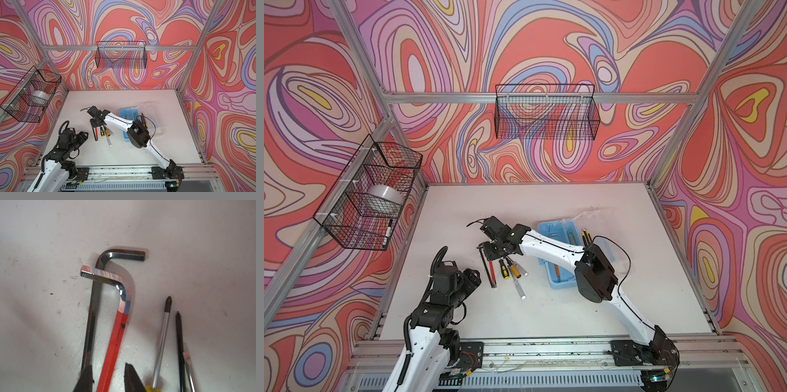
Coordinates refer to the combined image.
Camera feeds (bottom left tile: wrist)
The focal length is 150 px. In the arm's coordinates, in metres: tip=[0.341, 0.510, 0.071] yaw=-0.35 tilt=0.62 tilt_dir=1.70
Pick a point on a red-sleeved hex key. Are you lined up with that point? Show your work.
Red-sleeved hex key: at (114, 339)
Where the gripper would land if lowered straight down: (121, 348)
Offset right in the picture ~ -0.005 m
Offset up in the picture ~ 0.008 m
Picture right, in the arm's axes = (cos(yaw), sin(yaw)) = (cos(-0.35), sin(-0.35)) = (0.939, -0.343)
Picture up, in the arm's axes = (-sin(yaw), cos(yaw)) = (0.343, 0.939)
Move = offset right * picture right + offset up * picture up = -0.005 * (0.939, -0.343) + 0.008 * (0.343, 0.939) = (-0.002, 0.009) m
Target = tip + move = (0.341, 0.510) + (-0.002, 0.009) = (0.339, 0.519) m
Length of the move = sqrt((-0.002)**2 + 0.009**2) = 0.009 m
Lined up (within 0.02 m)? 0.009 < 0.02, so yes
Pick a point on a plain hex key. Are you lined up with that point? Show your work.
Plain hex key: at (91, 330)
Where the gripper would land if lowered straight down: (121, 348)
Offset right in the picture ~ -0.029 m
Offset up in the picture ~ 0.014 m
Picture right, in the arm's axes = (cos(yaw), sin(yaw)) = (cos(-0.35), sin(-0.35)) = (0.939, -0.343)
Picture up, in the arm's axes = (-sin(yaw), cos(yaw)) = (0.343, 0.939)
Move = offset right * picture right + offset up * picture up = -0.029 * (0.939, -0.343) + 0.014 * (0.343, 0.939) = (-0.022, 0.023) m
Target = tip + move = (0.341, 0.510) + (-0.022, 0.023) = (0.319, 0.533) m
Length of the move = sqrt((-0.022)**2 + 0.023**2) = 0.032 m
Lined up (within 0.02 m)? 0.032 >= 0.02, so no
